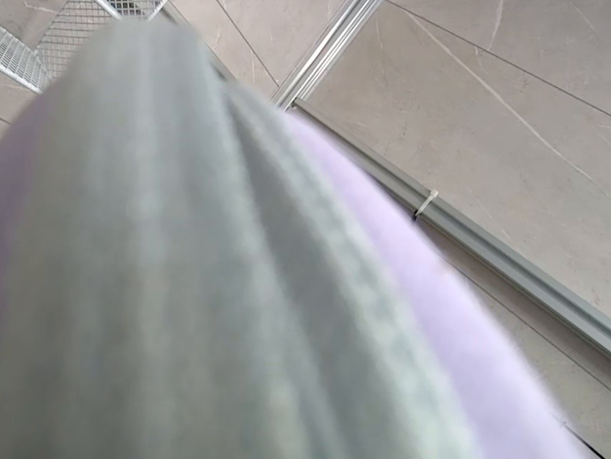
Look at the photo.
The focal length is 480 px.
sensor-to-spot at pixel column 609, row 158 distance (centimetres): 70.3
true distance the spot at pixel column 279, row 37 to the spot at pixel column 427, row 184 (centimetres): 29.9
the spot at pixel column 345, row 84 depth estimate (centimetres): 83.3
